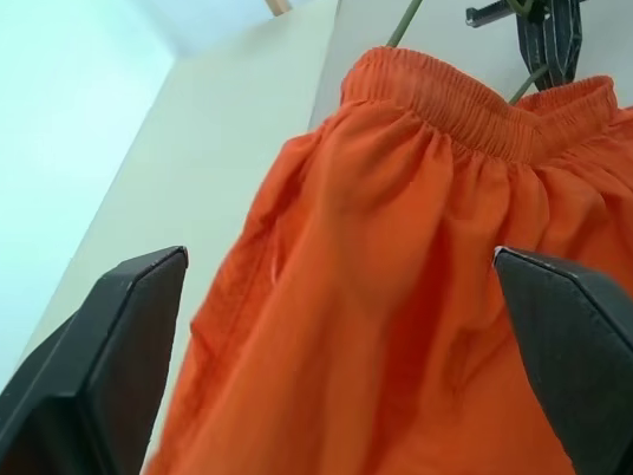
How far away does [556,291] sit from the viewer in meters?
0.085

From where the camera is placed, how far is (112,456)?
0.214 feet

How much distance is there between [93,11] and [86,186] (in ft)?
1.085

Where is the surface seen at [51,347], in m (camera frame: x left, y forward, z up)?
(0.038, 0.065, -0.016)

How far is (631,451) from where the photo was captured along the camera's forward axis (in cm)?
6.7

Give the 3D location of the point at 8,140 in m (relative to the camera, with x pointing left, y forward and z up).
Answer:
(0.451, 0.660, 0.143)

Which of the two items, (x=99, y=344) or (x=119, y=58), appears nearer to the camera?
(x=99, y=344)

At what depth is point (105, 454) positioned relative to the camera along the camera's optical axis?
0.064 metres

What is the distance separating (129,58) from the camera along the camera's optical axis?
87.2 centimetres

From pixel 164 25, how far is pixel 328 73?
0.513 metres

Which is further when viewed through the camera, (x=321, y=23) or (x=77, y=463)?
(x=321, y=23)

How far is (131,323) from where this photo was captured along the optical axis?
71mm

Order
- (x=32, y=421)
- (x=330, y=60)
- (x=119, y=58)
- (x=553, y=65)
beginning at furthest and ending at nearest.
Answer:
(x=119, y=58) > (x=330, y=60) > (x=553, y=65) > (x=32, y=421)

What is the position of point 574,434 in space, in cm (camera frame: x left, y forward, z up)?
(-4.3, 7.9, -3.3)

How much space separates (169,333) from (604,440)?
0.250ft

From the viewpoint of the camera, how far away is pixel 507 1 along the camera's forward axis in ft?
1.110

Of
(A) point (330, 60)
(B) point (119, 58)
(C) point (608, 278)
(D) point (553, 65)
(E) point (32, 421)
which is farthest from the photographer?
(B) point (119, 58)

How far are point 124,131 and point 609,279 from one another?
88.2 centimetres

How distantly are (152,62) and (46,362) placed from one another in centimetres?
98.0

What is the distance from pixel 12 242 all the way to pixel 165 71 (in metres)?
0.480

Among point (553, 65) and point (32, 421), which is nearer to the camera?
point (32, 421)

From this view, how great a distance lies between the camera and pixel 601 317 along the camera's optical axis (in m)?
0.073

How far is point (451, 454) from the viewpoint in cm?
22.7
